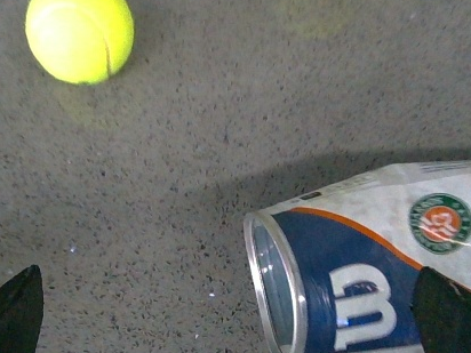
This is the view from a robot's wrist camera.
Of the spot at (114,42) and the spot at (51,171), the spot at (114,42) is higher.
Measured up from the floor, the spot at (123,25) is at 36 mm.
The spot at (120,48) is 29 mm above the floor.
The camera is 270 mm above the floor.
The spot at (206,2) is 0 mm above the floor.
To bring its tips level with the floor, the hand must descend 167 mm.
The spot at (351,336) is 72 mm above the floor.
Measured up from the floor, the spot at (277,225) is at 69 mm.
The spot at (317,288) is 78 mm above the floor.
